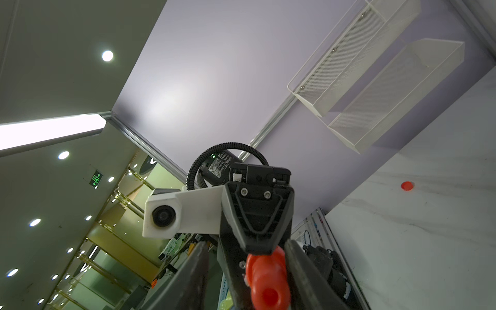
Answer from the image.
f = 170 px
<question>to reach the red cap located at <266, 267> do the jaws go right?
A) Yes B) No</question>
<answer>A</answer>
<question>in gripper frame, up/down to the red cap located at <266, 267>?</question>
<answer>Down by 0.4 cm.</answer>
